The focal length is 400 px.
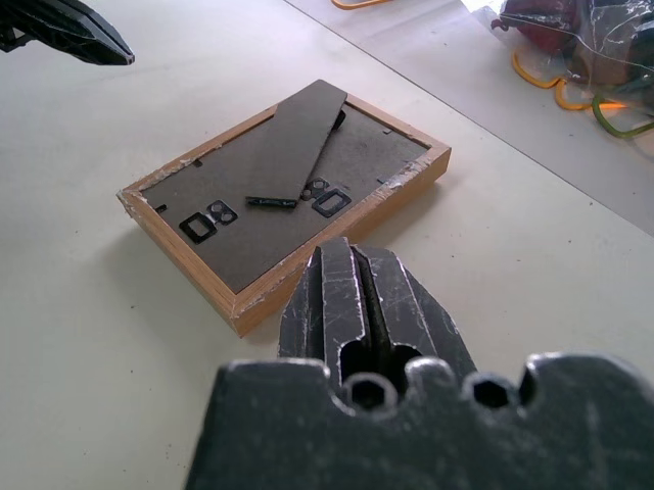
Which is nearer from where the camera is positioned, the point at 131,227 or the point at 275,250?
the point at 275,250

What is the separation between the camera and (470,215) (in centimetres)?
23.9

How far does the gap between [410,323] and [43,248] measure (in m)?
0.251

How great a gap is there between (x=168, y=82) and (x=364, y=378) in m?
0.365

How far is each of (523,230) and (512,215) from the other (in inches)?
0.46

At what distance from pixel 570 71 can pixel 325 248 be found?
0.314 m

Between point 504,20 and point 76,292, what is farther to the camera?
point 504,20

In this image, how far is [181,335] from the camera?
0.201 m

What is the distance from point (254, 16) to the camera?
438mm

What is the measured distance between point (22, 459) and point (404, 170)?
0.228 m

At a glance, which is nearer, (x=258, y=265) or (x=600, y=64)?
(x=258, y=265)

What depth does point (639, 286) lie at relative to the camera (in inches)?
8.03

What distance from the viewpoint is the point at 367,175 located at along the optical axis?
9.19 inches

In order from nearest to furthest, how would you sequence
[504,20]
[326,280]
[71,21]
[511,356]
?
[326,280], [511,356], [71,21], [504,20]

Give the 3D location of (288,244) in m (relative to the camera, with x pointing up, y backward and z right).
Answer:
(0.000, -0.204, -0.017)

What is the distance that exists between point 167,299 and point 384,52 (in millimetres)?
297

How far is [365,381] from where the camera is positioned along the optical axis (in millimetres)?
62

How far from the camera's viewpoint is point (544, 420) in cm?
5.1

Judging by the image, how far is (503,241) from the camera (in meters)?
0.226

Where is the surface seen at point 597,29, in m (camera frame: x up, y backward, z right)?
(0.151, -0.279, 0.193)

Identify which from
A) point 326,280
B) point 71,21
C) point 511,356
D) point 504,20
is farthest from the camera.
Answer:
point 504,20

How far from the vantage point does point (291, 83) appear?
1.137 feet

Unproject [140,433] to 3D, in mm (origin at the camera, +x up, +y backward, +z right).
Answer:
(-81, -172, -78)
